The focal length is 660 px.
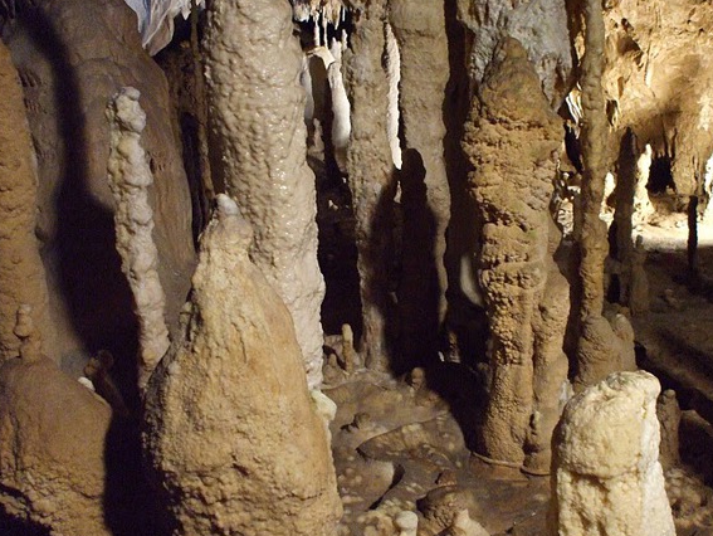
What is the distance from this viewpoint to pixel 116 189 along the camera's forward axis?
12.8 ft

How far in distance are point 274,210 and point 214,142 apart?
0.55m

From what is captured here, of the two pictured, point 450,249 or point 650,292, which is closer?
point 450,249

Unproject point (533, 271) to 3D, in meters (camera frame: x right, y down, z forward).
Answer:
(1.18, 0.02, 4.37)

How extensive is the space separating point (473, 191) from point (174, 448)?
268 centimetres

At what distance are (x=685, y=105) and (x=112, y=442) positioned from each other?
1492cm

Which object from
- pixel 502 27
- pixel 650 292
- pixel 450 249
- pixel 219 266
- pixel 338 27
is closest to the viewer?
pixel 219 266

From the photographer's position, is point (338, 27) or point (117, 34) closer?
point (117, 34)

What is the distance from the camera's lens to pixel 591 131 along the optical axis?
6118mm

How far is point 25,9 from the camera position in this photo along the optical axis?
7328 millimetres

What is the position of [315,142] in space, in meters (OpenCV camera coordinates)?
(-1.03, -3.14, 16.79)

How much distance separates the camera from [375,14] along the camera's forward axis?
19.6 ft

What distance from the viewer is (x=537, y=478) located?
465 cm

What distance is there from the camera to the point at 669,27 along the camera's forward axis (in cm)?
1263

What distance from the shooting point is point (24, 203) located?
14.3ft

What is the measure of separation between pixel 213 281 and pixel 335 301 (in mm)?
6691

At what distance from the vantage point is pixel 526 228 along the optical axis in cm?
429

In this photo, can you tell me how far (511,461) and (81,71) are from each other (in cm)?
513

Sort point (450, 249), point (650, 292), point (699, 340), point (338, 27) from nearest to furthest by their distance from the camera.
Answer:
point (450, 249) < point (699, 340) < point (650, 292) < point (338, 27)

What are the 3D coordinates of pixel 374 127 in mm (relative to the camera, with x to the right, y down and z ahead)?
(161, -1261, 5997)

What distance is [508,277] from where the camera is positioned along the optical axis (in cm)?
443

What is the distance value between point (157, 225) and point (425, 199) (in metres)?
2.53
